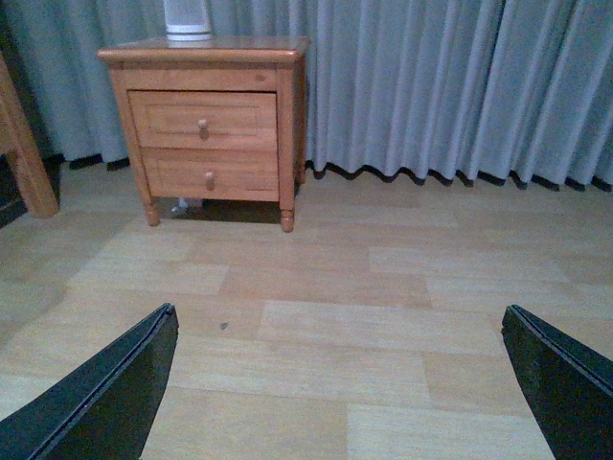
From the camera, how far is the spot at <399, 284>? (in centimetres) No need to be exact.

approximately 96 centimetres

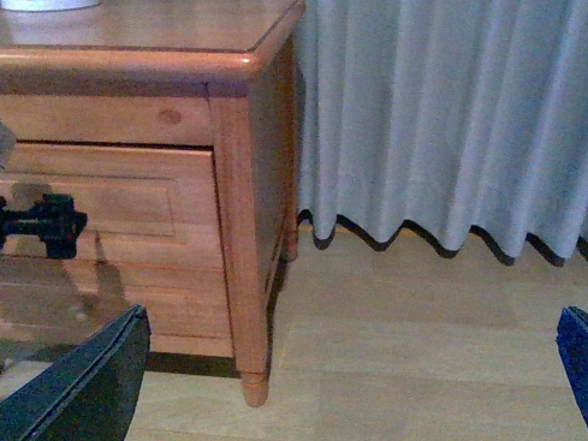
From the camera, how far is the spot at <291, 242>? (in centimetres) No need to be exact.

approximately 99 centimetres

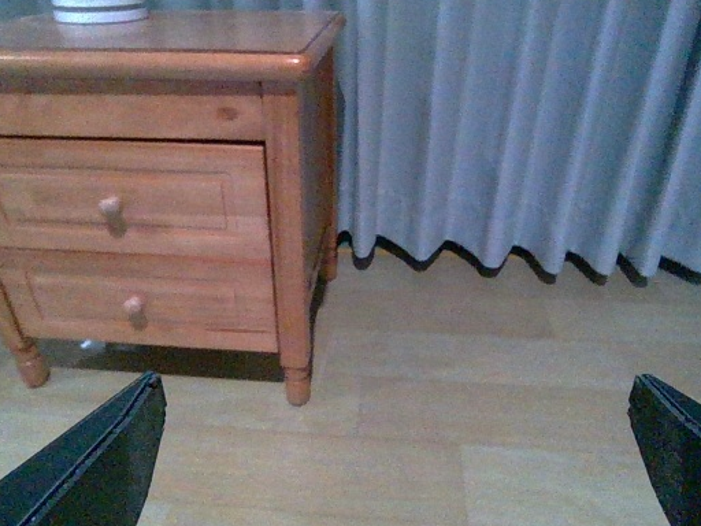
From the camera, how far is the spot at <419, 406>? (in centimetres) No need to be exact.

approximately 83 centimetres

